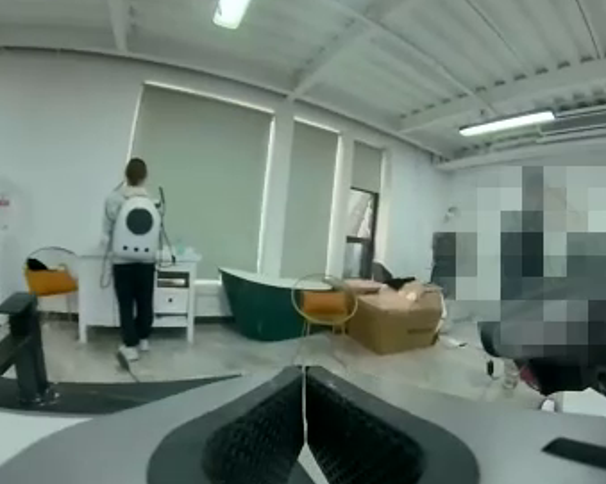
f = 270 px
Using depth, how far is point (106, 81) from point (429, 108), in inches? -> 154.0 inches.
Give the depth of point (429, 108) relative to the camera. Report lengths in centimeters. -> 319.4 centimeters.
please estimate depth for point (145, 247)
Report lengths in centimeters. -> 172.1 centimeters.
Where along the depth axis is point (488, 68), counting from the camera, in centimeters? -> 215.6 centimeters.
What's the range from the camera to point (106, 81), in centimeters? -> 221.6 centimeters.
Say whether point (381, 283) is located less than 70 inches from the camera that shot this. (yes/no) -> No.
